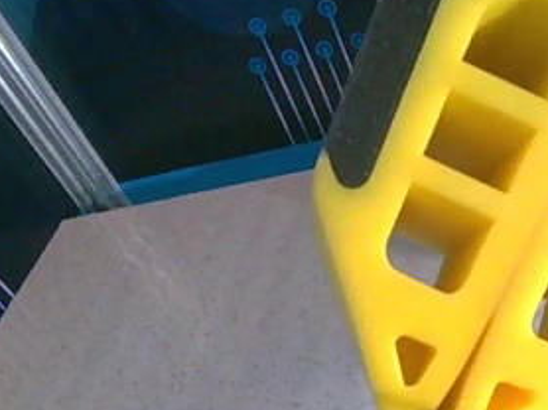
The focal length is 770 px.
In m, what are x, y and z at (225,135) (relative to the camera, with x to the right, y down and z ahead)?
(-0.049, -0.074, 0.864)

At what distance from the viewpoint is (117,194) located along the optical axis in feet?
3.08

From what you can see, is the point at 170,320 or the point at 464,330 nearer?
the point at 464,330

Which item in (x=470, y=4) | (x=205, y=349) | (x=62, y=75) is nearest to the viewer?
(x=470, y=4)

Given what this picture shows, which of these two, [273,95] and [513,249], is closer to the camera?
[513,249]

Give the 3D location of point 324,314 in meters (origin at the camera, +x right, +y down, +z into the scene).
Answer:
(0.040, 0.086, 0.601)

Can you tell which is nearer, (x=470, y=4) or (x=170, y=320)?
(x=470, y=4)

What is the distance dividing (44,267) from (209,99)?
246 mm

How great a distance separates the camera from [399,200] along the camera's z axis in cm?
8.4

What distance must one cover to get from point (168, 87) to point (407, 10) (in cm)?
77.7

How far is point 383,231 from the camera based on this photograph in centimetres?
8.4

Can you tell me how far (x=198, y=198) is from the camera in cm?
82.6

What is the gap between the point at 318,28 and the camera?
0.75 m

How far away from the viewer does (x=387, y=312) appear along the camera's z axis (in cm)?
8.6

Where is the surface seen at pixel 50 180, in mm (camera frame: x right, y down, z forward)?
(-244, -25, 905)

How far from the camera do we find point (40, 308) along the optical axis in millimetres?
783

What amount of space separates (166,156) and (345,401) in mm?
458

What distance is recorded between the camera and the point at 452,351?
8.5 cm

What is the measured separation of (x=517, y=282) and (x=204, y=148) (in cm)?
81.1

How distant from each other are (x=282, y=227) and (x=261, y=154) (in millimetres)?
169

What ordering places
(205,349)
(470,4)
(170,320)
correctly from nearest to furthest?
(470,4), (205,349), (170,320)

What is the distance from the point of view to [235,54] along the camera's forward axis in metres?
0.79
